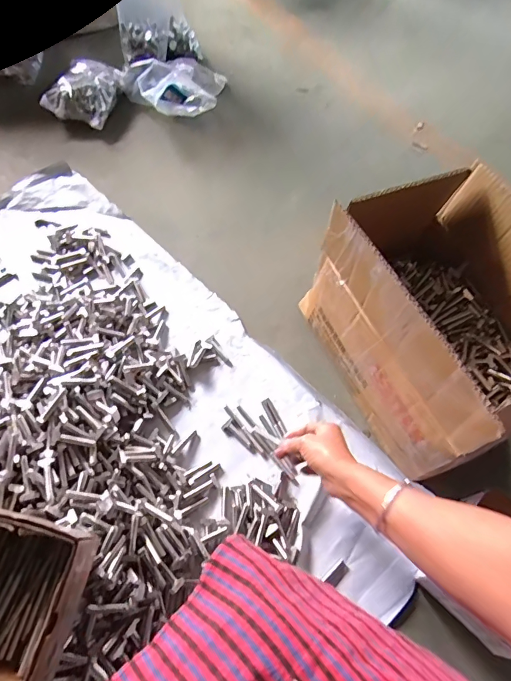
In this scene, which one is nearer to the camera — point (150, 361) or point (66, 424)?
point (66, 424)

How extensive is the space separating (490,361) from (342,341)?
8.45 inches

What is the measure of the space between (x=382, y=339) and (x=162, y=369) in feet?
1.127

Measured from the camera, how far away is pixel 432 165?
103.8 cm

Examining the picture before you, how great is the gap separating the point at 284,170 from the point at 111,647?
2.925 ft

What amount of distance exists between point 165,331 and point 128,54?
74.0cm

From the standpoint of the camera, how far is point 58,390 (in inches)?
23.35

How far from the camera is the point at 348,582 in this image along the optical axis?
583 millimetres

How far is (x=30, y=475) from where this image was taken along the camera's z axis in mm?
535

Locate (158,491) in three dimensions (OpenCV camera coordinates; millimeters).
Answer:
(-137, 212, 601)

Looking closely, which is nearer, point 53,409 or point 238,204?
point 53,409

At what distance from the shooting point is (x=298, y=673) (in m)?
0.247

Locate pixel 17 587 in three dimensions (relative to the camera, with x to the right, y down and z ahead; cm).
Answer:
(-25.9, 26.9, 46.5)

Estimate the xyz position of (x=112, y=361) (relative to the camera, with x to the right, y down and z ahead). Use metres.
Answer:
(-0.218, 0.032, 0.651)

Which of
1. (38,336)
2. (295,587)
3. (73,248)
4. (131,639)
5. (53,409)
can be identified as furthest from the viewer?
(73,248)

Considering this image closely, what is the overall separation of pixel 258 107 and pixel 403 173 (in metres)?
0.369

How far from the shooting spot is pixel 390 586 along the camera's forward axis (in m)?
0.579

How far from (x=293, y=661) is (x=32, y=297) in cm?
69.5

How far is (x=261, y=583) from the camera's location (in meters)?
0.287

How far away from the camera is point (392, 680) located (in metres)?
0.263

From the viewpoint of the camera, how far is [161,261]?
2.653ft

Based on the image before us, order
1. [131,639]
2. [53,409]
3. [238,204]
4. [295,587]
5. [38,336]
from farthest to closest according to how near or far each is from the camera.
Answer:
[238,204] → [38,336] → [53,409] → [131,639] → [295,587]

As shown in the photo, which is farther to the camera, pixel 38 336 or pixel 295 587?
pixel 38 336
